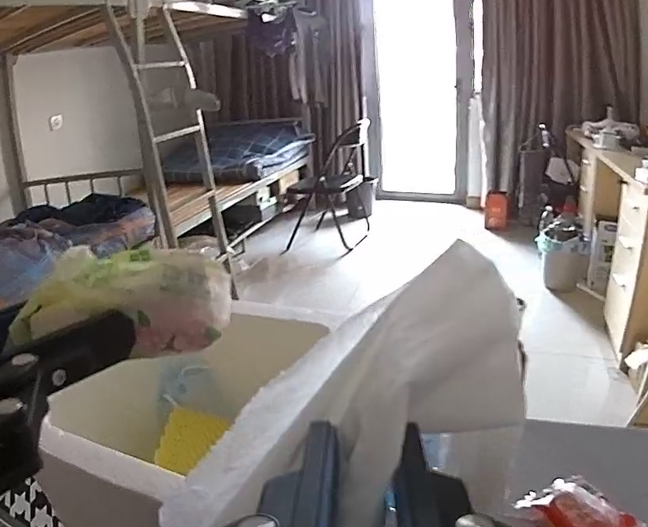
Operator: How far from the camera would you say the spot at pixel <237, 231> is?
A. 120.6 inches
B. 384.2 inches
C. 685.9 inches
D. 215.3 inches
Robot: A
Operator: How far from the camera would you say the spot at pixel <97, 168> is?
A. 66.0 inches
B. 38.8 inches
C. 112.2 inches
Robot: C
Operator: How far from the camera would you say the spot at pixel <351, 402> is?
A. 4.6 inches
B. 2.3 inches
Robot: A
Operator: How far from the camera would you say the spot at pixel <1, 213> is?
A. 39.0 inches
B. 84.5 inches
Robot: B
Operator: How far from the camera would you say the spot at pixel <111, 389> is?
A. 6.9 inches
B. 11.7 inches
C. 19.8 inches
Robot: B
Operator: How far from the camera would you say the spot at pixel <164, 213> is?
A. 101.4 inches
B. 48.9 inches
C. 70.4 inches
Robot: C
